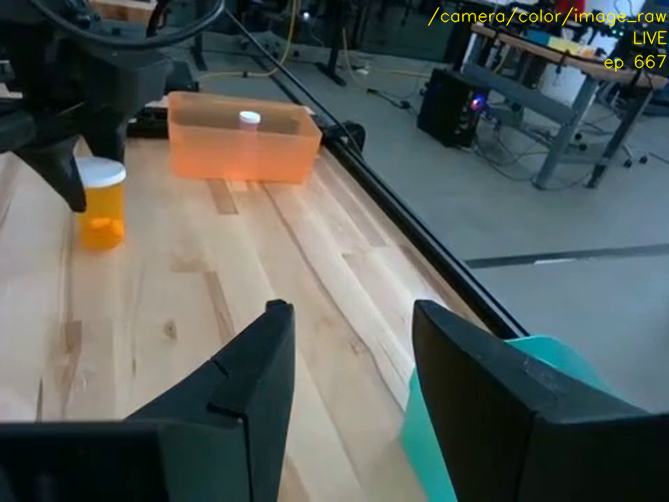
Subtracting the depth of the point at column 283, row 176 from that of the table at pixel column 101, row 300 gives -22.4 cm.
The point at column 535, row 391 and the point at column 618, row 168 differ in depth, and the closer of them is the point at column 535, row 391.
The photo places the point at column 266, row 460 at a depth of 7.4 cm.
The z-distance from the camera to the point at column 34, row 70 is 29.9 cm.
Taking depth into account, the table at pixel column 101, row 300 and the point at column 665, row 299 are 262.8 cm apart.
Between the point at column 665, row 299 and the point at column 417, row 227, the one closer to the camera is the point at column 417, row 227.
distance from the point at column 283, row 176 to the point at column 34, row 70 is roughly 30.9 cm
